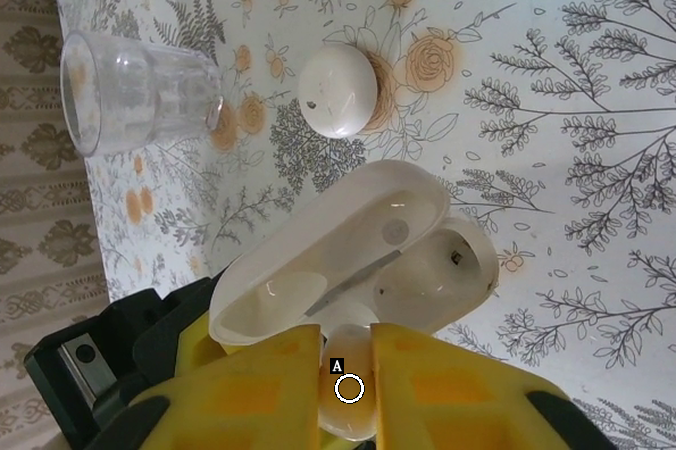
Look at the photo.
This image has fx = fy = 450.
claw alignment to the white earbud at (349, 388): right: 0.0 cm and down: 0.3 cm
